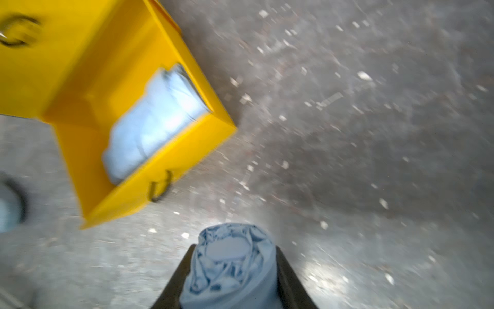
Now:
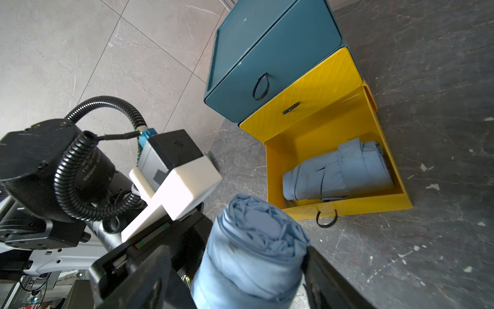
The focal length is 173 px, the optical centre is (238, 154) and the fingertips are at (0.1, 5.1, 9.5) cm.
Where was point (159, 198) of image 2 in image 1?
out of view
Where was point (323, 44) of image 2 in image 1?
out of view
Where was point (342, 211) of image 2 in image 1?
[179, 166]
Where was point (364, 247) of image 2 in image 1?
[214, 194]
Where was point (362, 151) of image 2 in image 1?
[166, 80]
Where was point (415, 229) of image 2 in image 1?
[245, 149]
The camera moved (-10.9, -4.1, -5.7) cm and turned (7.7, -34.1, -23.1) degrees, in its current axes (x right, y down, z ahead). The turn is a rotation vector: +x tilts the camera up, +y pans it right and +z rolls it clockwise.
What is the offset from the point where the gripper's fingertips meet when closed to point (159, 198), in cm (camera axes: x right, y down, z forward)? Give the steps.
In image 1: out of view, so can't triangulate
Depth by eye: about 10.6 cm
Right of the camera: about -4.8 cm
Down from the camera: about 2.5 cm
From the fingertips = (right, down, depth) - fingertips = (-4.8, 2.5, 10.6) - (0.1, 5.1, 9.5) = (-4.9, -2.6, 1.1) cm
Would the fingertips close on that exact spot? no
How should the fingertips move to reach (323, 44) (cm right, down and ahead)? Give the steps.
In image 1: out of view, so can't triangulate
Depth by eye: about 20.1 cm
Right of the camera: about 9.9 cm
Down from the camera: about -12.0 cm
From the fingertips = (right, down, depth) - fingertips = (9.9, -12.0, 20.1) - (0.1, 5.1, 9.5) = (9.8, -17.1, 10.6) cm
Would the fingertips close on that exact spot? no
